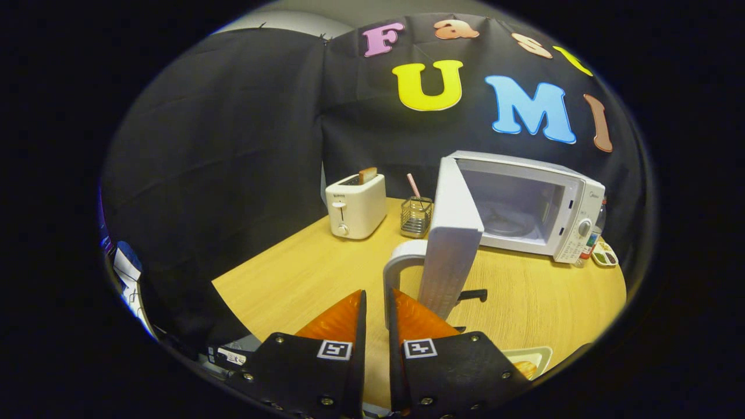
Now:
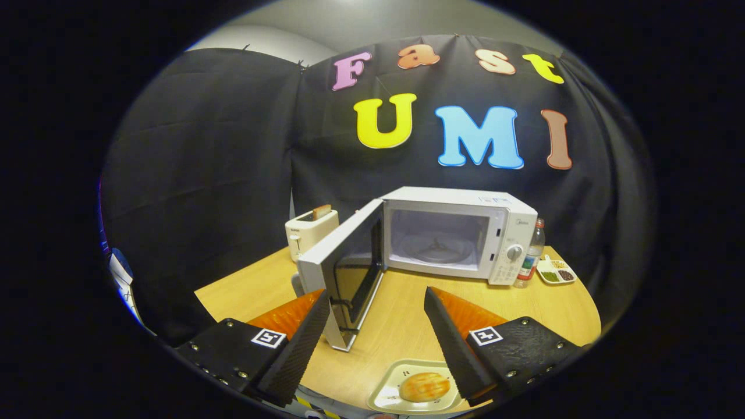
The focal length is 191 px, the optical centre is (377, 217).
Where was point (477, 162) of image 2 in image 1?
[533, 132]
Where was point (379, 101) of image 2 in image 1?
[421, 66]
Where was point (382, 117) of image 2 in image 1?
[426, 80]
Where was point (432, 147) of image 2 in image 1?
[484, 114]
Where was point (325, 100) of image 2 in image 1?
[357, 65]
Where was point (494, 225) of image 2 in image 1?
[568, 196]
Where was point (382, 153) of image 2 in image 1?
[427, 118]
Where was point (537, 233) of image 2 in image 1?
[601, 209]
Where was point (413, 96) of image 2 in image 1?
[459, 63]
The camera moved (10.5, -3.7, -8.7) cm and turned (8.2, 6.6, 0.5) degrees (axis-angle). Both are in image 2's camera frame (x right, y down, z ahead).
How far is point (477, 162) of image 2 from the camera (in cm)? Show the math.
In image 1: (533, 132)
Lens distortion: too large to triangulate
Depth ≈ 64.8 cm
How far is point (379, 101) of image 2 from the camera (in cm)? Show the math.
In image 1: (421, 66)
Lens distortion: too large to triangulate
Depth ≈ 75.5 cm
